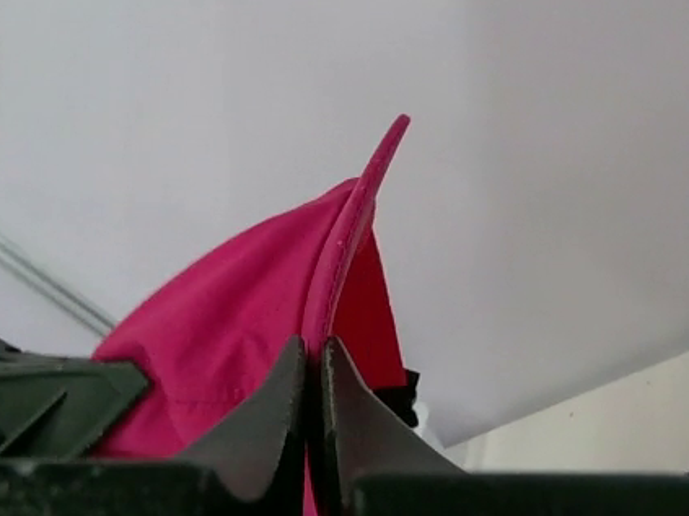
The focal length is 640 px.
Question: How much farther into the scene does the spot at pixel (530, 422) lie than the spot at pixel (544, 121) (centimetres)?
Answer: approx. 22.2 centimeters

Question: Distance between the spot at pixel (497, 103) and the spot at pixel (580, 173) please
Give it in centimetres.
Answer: approx. 10.1 centimeters

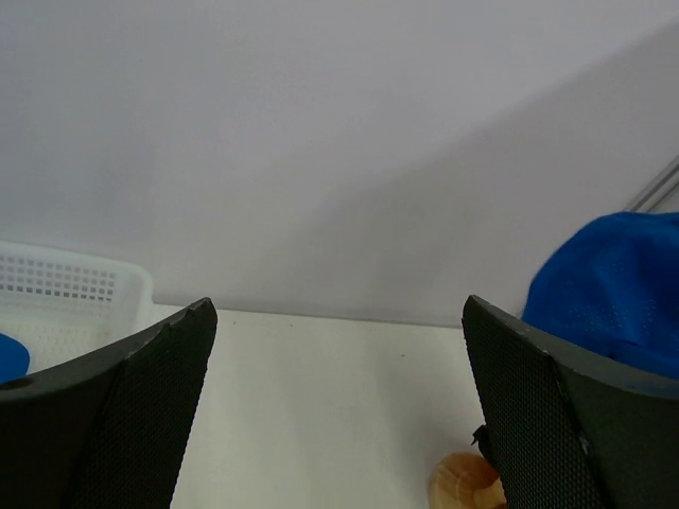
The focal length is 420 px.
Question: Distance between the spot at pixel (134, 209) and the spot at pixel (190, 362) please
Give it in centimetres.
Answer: approx. 47.7 centimeters

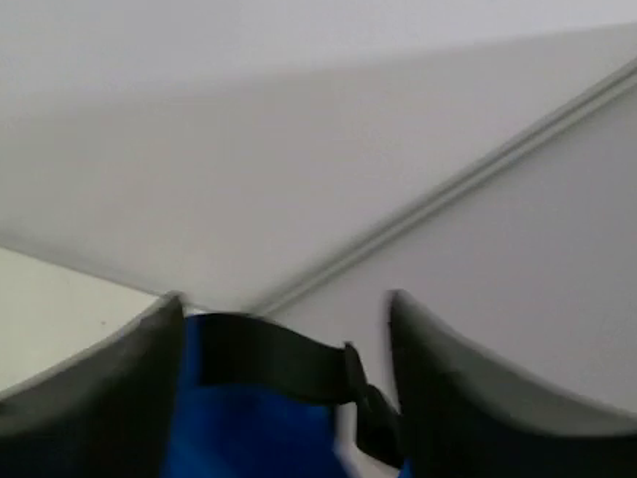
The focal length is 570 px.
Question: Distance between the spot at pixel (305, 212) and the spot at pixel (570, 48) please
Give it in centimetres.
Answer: approx. 44.3 centimeters

